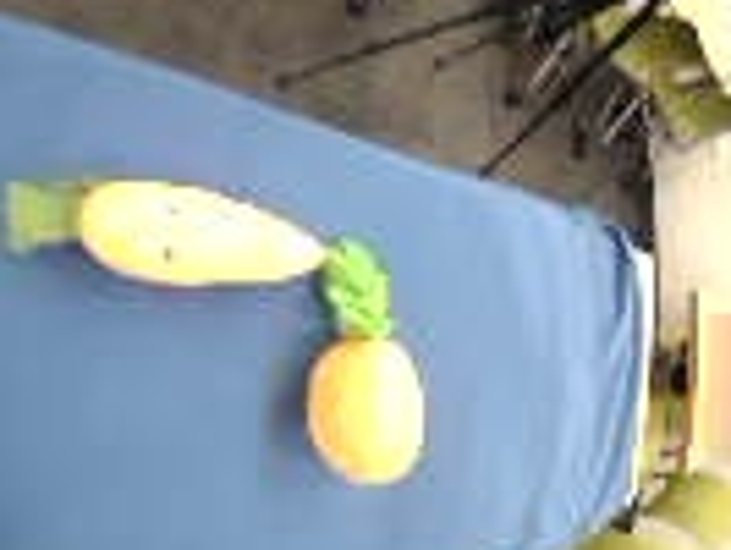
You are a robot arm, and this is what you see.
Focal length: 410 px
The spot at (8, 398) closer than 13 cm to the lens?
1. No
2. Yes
1. No
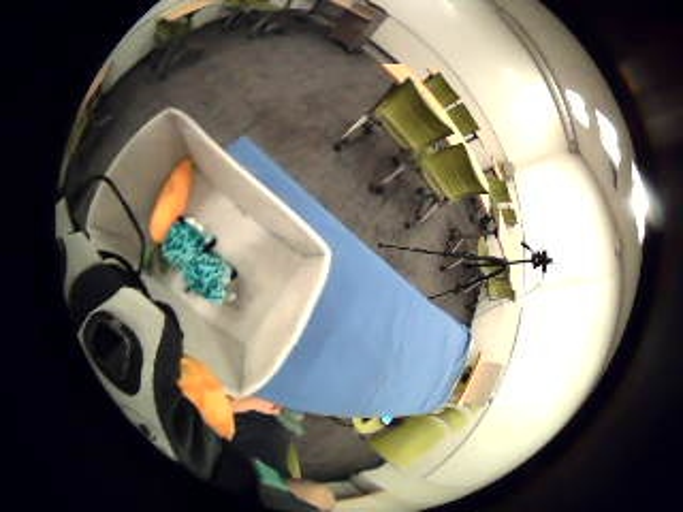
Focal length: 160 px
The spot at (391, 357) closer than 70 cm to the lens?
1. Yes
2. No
1. Yes
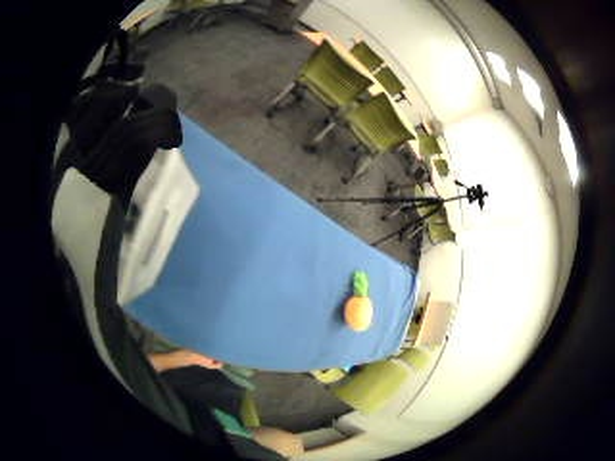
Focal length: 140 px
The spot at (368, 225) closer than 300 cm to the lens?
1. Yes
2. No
1. Yes
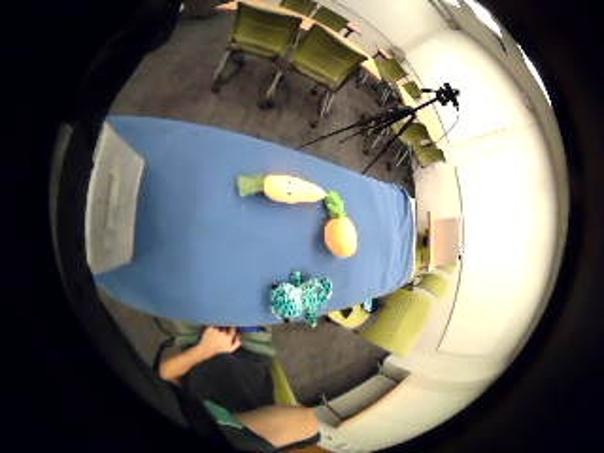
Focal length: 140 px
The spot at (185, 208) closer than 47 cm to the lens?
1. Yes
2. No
1. Yes
